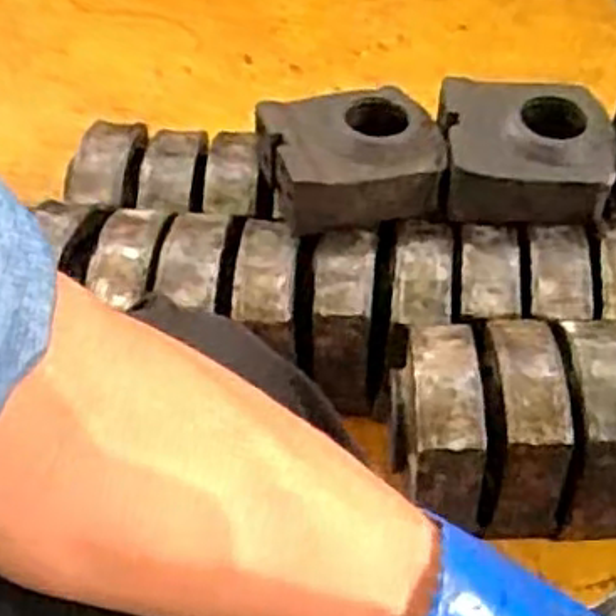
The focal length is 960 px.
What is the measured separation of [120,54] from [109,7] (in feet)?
0.580

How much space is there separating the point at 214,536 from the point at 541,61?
156.1 cm

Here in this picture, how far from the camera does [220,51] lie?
170.9 cm

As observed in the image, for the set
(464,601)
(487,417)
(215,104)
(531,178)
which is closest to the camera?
(464,601)

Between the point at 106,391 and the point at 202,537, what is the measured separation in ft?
0.184

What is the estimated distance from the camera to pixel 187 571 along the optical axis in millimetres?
313

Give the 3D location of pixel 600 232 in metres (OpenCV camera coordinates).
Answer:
(0.327, -0.084, 1.059)

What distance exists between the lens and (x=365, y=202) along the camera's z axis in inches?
40.70

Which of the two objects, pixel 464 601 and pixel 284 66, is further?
pixel 284 66

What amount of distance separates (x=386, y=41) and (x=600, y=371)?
3.116 ft

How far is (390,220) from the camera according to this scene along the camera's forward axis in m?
1.067

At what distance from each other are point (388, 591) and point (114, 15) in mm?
1620

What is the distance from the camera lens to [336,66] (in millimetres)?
1664

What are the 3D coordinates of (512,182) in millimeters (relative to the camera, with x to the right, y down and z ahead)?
(219, -134, 1024)

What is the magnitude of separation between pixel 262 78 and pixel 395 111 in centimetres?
64.5

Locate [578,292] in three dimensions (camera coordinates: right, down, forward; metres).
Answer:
(0.283, -0.016, 0.990)

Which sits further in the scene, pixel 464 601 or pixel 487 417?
pixel 487 417

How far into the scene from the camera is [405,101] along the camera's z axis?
43.18 inches

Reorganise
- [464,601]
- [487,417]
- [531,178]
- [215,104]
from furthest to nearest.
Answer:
[215,104]
[531,178]
[487,417]
[464,601]

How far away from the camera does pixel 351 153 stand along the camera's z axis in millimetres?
1040

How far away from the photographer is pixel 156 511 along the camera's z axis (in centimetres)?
30.9

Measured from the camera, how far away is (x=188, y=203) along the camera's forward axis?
45.47 inches

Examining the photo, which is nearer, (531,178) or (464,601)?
(464,601)
